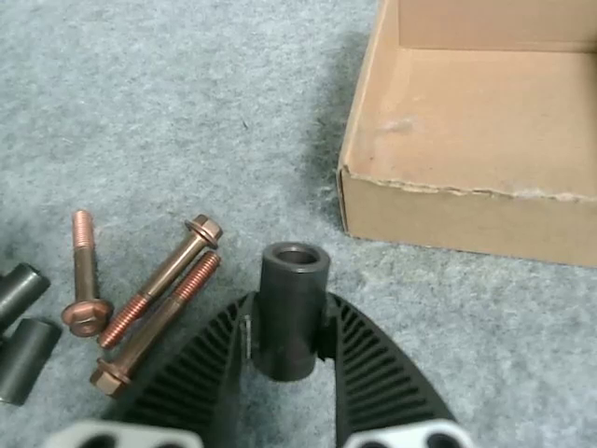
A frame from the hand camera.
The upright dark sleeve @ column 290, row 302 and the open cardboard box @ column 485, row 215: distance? 3.6 inches
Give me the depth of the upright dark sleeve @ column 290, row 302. 4.6 inches
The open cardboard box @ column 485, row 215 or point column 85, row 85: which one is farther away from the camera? Point column 85, row 85
